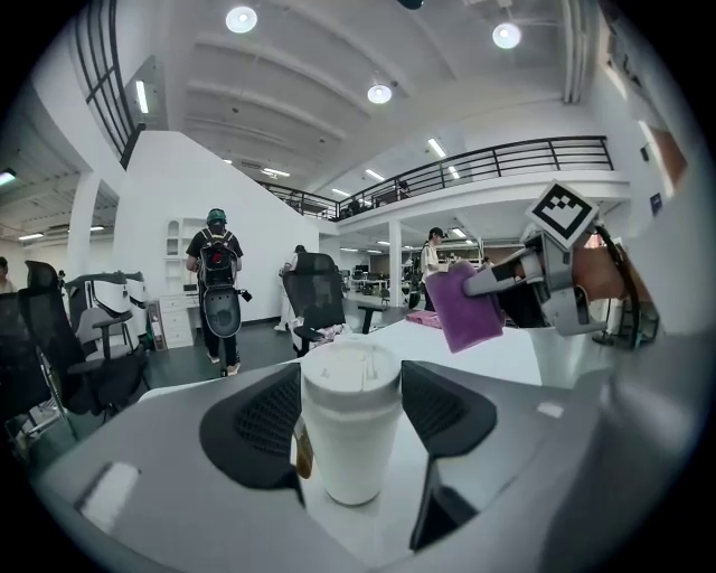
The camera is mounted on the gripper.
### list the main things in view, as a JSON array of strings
["white cup-like container", "black gripper fingers", "purple pad", "second gripper with a black and white marker", "white table", "office chairs", "people", "white shelving unit", "ceiling lights", "balcony railing"]

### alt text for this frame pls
Wrist-camera view of a gripper around a white cup-like container on a white table, in a large open office with people and chairs.

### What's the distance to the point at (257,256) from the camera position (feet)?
Roughly 9.7 ft

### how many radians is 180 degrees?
180 degrees is pi radians, about 3.1416.

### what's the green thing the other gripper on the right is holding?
It's purple, not green; looks like a flat pad.

